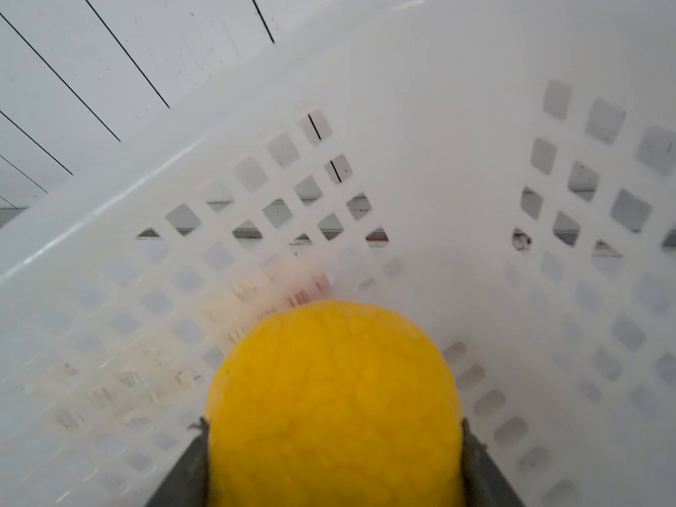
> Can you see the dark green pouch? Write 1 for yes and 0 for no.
0
> Guess how far the spot at [93, 8] is from the lens. (Unit: m)
I'd say 0.181 meters.
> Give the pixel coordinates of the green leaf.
I don't see the green leaf anywhere in the frame.
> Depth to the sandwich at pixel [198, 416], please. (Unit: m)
This photo doesn't show any sandwich.
> Give the pixel coordinates of the yellow fruit.
[331, 364]
